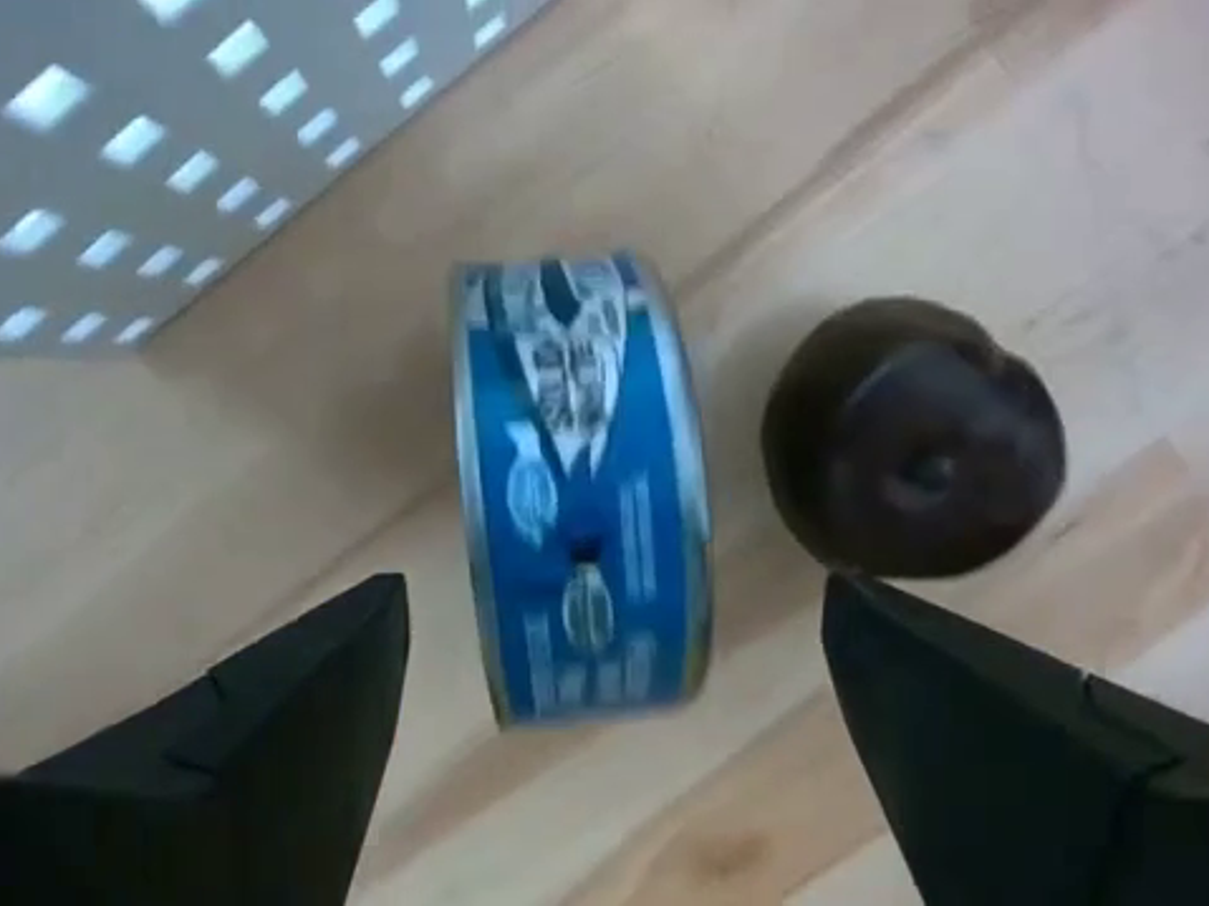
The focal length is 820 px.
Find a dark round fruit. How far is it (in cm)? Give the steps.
Pixel: (912, 422)
Edges: (913, 299), (913, 576)
Span in pixels = 576 - 299 = 277 px
Physical span: about 5.3 cm
Depth = focal length * physical span / span in pixels = 820 * 5.3 / 277 = 15.7 cm
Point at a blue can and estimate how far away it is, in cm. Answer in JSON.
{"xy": [576, 415], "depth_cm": 11.2}
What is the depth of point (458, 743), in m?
0.205
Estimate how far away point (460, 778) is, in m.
0.206
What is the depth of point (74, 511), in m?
0.196
